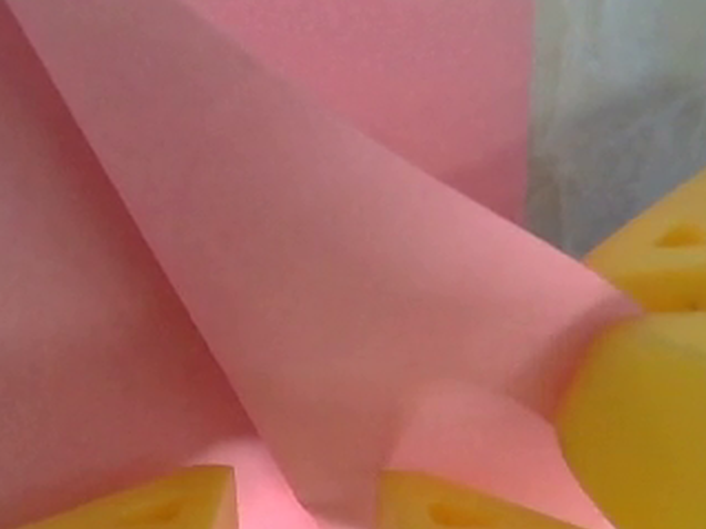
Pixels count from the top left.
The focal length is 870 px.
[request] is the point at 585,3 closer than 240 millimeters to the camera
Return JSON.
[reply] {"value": true}
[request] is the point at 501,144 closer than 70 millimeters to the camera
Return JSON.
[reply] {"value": false}
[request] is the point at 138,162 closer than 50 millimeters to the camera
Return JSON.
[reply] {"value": false}
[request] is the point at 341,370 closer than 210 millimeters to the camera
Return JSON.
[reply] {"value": true}
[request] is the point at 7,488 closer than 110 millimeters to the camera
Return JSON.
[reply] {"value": true}
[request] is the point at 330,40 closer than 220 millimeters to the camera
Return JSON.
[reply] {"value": true}
